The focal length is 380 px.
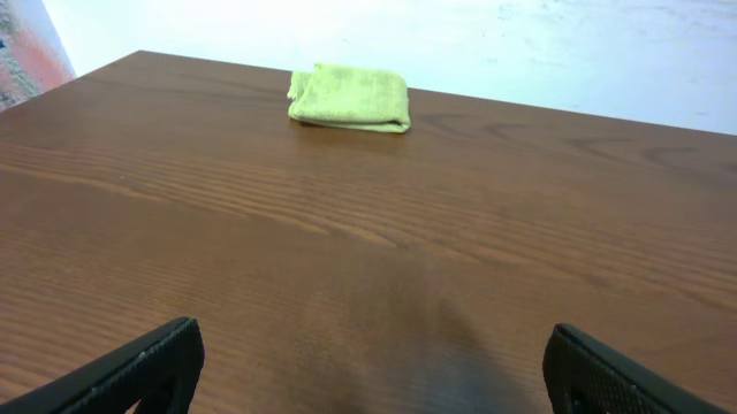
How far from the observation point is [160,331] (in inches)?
3.24

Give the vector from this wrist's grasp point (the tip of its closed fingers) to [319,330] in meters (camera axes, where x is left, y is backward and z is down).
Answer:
(0.035, -0.163, 0.051)

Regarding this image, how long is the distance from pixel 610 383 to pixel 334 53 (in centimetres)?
64.0

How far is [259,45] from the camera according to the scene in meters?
0.647

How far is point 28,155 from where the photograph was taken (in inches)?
15.52

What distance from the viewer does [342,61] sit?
63.3 cm

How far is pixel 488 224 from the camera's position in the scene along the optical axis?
35.4 cm

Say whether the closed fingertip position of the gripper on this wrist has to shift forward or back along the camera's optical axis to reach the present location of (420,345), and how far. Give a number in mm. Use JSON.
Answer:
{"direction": "forward", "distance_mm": 159}

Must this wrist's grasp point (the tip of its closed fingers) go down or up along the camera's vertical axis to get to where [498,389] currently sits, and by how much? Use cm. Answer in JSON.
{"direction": "down", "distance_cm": 8.1}

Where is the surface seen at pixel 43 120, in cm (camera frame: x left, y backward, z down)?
(40.0, -45.2, -10.7)

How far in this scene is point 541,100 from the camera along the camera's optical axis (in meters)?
0.604

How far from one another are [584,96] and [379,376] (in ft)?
1.833

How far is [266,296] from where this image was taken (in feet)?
0.911

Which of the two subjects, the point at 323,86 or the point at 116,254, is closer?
the point at 116,254

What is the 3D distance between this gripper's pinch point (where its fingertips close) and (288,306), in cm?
19.1

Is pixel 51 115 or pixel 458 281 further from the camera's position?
pixel 51 115

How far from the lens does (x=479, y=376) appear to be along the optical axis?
24.0cm

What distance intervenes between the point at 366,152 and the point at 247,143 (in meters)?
0.141

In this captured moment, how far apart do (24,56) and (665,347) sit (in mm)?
1023

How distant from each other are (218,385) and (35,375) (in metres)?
0.110

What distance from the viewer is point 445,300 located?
0.284 m

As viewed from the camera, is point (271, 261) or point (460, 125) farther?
point (460, 125)

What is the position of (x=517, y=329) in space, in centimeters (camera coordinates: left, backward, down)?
(-10.6, -26.9, 8.8)

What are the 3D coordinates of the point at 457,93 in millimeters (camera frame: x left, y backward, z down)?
(-146, -627, -192)

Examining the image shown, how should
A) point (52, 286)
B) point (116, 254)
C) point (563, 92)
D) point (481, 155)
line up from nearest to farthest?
1. point (52, 286)
2. point (116, 254)
3. point (481, 155)
4. point (563, 92)

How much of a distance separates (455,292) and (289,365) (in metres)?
0.133

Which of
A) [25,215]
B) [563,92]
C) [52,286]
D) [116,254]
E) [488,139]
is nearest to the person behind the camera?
[52,286]
